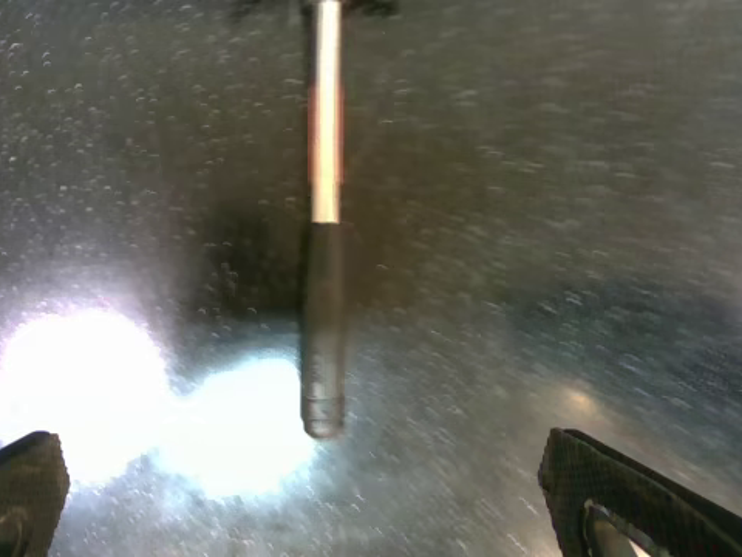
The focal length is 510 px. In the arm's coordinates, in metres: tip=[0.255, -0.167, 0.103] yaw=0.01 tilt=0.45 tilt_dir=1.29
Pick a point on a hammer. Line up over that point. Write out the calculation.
Hammer: pixel (320, 294)
Spot straight below the gripper: (273, 344)
Gap right in the picture ≈ 0.016 m
Gap up in the picture ≈ 0.021 m
Picture right, in the arm's axes = (cos(yaw), sin(yaw)) = (cos(0.01), sin(0.01)) = (1.000, 0.010)
Picture up, in the arm's axes = (-sin(yaw), cos(yaw)) = (-0.010, 1.000)
Move = gap right × picture right + gap up × picture up = 0.016 × (1.000, 0.010) + 0.021 × (-0.010, 1.000) = (0.016, 0.021) m
Target = tip + move = (0.255, -0.167) + (0.016, 0.021) = (0.271, -0.146) m
Distance to move = √(0.016² + 0.021²) = 0.026 m
Lined up before moving (within 0.02 m)? 0.026 ≥ 0.02, so no
